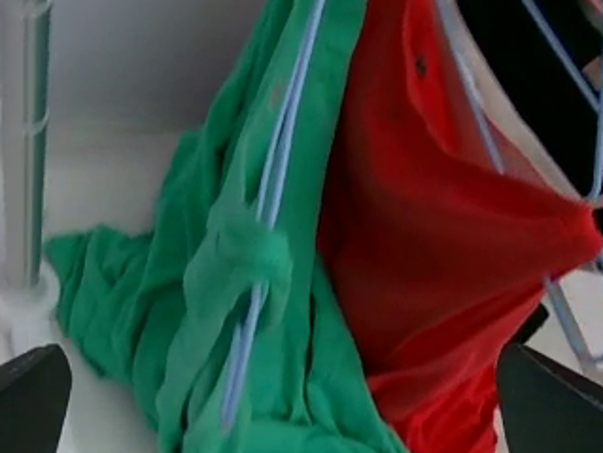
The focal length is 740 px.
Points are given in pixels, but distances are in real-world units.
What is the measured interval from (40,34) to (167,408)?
258mm

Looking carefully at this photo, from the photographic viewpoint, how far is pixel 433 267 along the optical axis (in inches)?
18.74

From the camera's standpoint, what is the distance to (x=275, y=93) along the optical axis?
1.374 feet

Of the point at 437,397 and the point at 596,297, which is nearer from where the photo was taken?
the point at 437,397

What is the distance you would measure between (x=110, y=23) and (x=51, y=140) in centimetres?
13.1

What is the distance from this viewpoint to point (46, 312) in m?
0.578

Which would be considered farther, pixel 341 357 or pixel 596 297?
pixel 596 297

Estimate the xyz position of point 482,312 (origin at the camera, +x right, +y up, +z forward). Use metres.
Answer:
(0.113, -0.054, 0.464)

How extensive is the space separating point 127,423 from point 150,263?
13.0cm

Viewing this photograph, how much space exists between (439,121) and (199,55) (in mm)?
250

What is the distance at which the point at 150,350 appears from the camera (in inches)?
21.75

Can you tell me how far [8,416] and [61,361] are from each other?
27 mm

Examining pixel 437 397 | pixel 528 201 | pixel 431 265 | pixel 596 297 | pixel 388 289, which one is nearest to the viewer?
pixel 528 201

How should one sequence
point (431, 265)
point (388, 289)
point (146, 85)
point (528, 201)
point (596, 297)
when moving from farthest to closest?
1. point (596, 297)
2. point (146, 85)
3. point (388, 289)
4. point (431, 265)
5. point (528, 201)

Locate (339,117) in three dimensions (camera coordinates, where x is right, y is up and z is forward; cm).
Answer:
(2.8, 8.1, 56.3)

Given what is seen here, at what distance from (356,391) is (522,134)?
227mm

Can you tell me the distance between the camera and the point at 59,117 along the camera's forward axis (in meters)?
0.690

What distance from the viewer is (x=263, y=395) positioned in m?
0.550

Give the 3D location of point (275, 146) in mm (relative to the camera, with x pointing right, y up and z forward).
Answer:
(-14, 41, 387)

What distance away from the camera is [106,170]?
0.682 meters

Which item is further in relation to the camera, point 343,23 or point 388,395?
point 388,395

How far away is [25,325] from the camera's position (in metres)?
0.569

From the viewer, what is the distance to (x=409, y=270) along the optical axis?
1.649 ft
